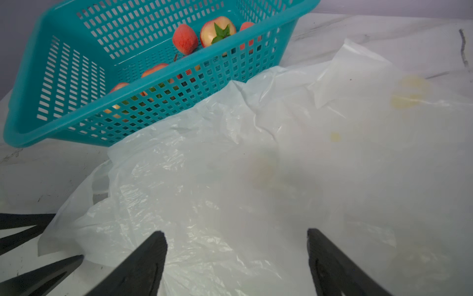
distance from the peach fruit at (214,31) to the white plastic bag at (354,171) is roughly 10.6 inches
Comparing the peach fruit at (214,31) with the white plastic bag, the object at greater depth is the peach fruit.
